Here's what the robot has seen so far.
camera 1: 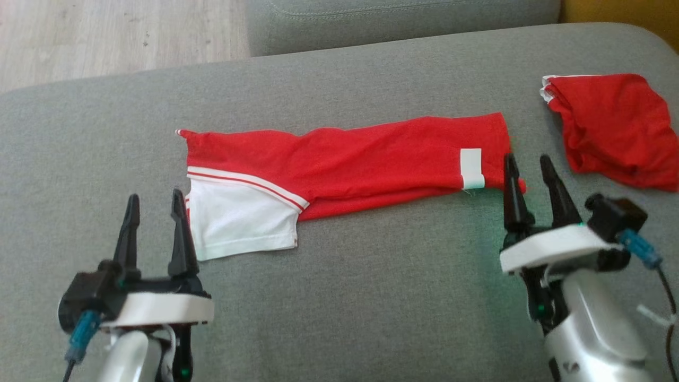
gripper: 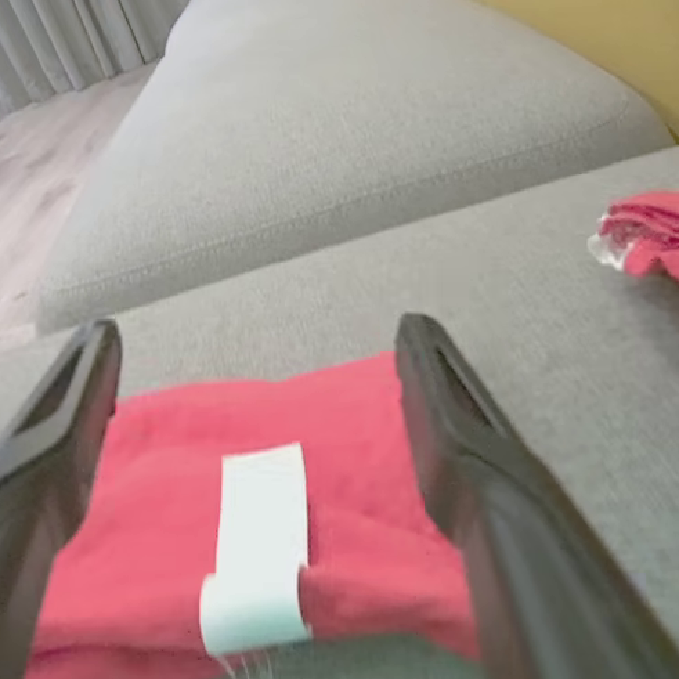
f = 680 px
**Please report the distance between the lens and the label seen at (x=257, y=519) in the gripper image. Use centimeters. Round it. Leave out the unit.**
18

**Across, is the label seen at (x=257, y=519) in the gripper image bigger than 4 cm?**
no

